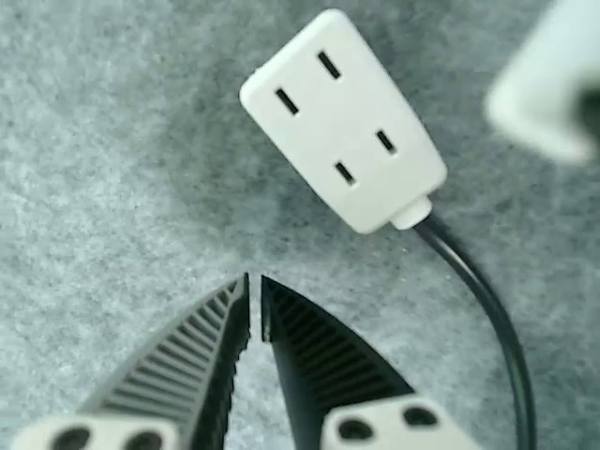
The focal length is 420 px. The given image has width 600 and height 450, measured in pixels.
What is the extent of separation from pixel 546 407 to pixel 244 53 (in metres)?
0.145

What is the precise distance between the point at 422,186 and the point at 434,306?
4.6cm

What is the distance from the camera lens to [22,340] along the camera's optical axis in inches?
6.09

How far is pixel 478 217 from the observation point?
123 mm

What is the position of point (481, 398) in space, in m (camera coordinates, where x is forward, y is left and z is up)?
(0.140, -0.060, -0.057)

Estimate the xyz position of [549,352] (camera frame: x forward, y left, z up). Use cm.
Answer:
(13.3, -7.9, -4.0)

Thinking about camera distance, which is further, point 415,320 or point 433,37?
point 415,320

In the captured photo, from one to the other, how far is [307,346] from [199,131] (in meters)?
0.071

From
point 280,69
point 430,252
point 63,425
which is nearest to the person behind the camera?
point 63,425

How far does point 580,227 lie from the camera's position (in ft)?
0.397

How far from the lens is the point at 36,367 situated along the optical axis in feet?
0.517

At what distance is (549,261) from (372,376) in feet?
0.245

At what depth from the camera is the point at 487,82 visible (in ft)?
0.371

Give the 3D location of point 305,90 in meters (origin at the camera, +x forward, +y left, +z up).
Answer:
(0.099, -0.002, 0.032)

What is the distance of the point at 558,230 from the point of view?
12.2 cm

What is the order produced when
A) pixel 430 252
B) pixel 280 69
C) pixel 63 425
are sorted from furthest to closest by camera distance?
pixel 430 252 > pixel 280 69 > pixel 63 425

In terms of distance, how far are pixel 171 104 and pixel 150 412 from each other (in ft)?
0.279

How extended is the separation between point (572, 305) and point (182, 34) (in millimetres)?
138

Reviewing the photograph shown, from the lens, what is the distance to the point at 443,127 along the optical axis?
118 millimetres

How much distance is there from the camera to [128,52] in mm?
121

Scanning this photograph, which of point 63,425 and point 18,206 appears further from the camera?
point 18,206

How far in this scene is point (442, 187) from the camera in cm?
12.2
